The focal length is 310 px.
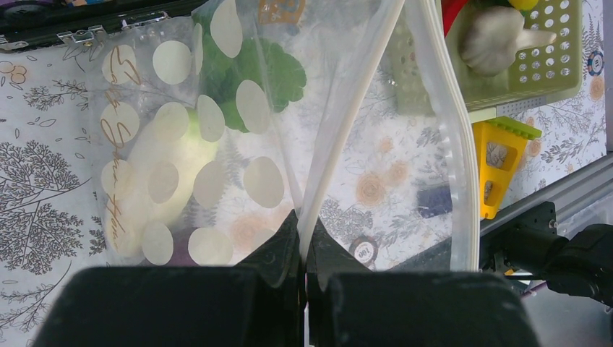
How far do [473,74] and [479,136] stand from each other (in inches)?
3.20

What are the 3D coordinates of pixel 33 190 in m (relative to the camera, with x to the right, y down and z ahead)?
(-0.216, 0.011, 0.241)

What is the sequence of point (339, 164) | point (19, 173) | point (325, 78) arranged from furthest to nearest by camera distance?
1. point (339, 164)
2. point (325, 78)
3. point (19, 173)

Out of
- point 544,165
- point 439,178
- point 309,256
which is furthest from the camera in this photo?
point 544,165

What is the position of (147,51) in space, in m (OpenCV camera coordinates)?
(-0.131, -0.101, 0.250)

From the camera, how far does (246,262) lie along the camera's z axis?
3.41 inches

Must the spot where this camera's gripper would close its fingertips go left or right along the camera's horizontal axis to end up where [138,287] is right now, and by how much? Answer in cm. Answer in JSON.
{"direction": "left", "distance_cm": 1.6}

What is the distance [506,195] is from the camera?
460 millimetres

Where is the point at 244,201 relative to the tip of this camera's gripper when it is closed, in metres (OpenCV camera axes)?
(-0.060, 0.005, 0.155)

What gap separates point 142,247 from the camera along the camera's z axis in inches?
10.16

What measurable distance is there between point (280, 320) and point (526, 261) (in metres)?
0.488

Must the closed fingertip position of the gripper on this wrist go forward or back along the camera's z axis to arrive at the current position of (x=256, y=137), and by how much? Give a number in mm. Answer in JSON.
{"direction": "forward", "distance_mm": 148}

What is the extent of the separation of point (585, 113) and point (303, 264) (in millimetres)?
635

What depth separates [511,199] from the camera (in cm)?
46.5

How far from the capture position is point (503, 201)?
0.457 meters

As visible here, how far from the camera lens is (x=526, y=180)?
1.555 feet

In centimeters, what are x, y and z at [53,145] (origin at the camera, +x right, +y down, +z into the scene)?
(-20.2, -2.5, 24.3)

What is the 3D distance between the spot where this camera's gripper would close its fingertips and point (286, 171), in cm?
17.1

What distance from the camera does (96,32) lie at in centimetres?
21.8

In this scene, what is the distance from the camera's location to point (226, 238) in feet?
0.970

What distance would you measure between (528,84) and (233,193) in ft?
1.304

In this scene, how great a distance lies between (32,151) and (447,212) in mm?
442

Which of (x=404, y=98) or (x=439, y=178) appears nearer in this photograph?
(x=404, y=98)

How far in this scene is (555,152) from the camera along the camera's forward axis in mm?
494

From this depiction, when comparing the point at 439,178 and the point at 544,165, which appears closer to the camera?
the point at 439,178

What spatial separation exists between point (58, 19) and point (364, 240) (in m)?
0.337

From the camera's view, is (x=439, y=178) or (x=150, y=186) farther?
(x=439, y=178)
